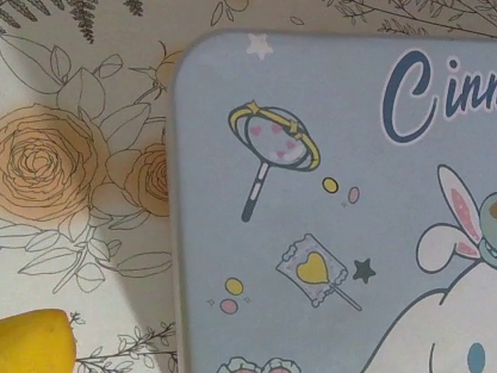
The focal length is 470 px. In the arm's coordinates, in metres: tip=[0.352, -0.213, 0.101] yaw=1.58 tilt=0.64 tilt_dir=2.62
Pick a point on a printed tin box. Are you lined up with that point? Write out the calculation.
Printed tin box: at (390, 199)
Going straight down, the gripper lands at: (255, 294)
Error right in the picture: about 0.039 m
Error up in the picture: about 0.026 m
Picture right, in the arm's axes = (cos(yaw), sin(yaw)) = (cos(1.58), sin(1.58)) = (-0.009, 1.000)
Picture up, in the arm's axes = (-sin(yaw), cos(yaw)) = (-1.000, -0.009)
Move = error right * picture right + error up * picture up = 0.039 * (-0.009, 1.000) + 0.026 * (-1.000, -0.009) = (-0.026, 0.039) m
Target = tip + move = (0.352, -0.213) + (-0.026, 0.039) = (0.326, -0.174) m
Length of the move = sqrt((-0.026)^2 + 0.039^2) = 0.047 m
Lined up (within 0.02 m)? 0.047 >= 0.02, so no
